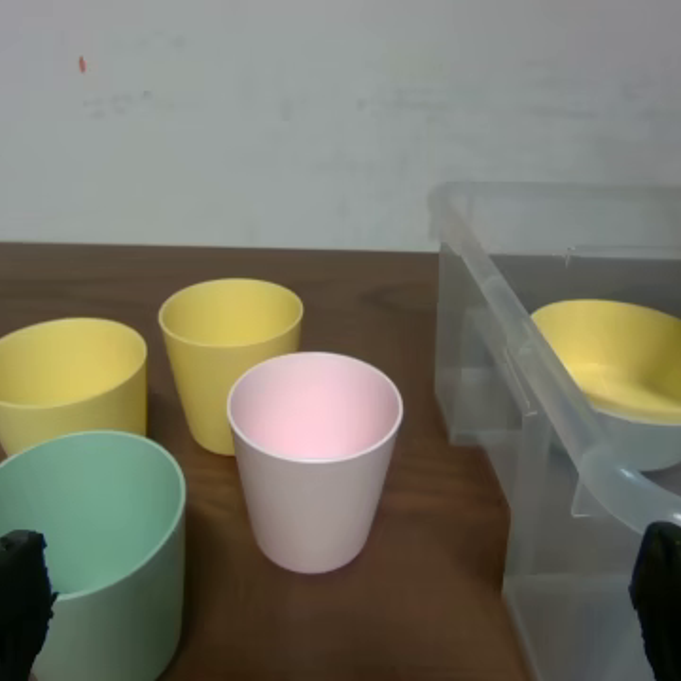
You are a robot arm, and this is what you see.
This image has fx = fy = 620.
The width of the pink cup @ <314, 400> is 65 mm.
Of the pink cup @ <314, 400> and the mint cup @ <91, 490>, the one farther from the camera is the pink cup.
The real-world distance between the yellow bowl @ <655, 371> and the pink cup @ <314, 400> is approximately 220 mm.
